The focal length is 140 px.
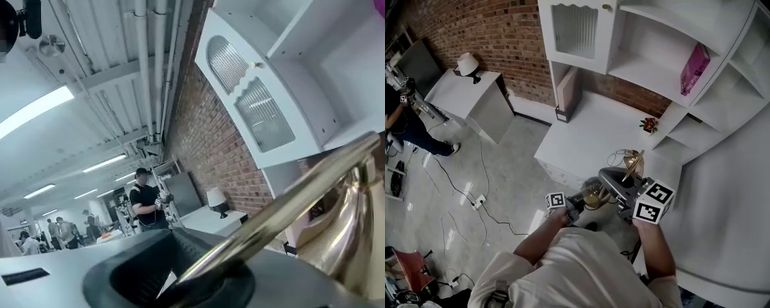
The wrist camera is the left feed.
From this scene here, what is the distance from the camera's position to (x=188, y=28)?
3.489ft

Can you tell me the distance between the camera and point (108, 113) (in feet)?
7.159

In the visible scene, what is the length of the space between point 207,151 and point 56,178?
358.1 centimetres

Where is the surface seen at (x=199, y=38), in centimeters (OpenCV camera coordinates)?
(8.3, -99.0, 102.7)

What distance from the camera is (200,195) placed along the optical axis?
273.1cm

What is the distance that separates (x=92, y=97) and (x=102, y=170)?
2177mm

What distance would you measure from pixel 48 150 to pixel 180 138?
2724mm

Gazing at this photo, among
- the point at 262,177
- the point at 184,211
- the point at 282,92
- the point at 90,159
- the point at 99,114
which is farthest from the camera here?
the point at 90,159

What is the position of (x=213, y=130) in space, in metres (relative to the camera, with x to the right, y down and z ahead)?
(0.225, -0.243, 1.469)

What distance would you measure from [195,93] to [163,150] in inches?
93.12

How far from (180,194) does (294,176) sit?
86.87 inches

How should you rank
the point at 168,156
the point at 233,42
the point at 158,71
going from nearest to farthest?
1. the point at 233,42
2. the point at 158,71
3. the point at 168,156

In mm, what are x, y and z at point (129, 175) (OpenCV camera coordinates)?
(-1561, 540, 3286)

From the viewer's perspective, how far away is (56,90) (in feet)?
2.824

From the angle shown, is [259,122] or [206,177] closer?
[259,122]

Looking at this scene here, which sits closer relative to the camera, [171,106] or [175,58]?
[175,58]

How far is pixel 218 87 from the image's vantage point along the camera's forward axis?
2.113 ft

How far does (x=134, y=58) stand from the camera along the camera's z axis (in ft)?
4.939

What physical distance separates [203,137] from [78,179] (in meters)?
3.356

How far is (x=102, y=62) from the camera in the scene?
127.5cm

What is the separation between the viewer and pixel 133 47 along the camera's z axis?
4.409ft

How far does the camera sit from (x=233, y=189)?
153.3cm

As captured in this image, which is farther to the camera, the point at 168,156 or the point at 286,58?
the point at 168,156
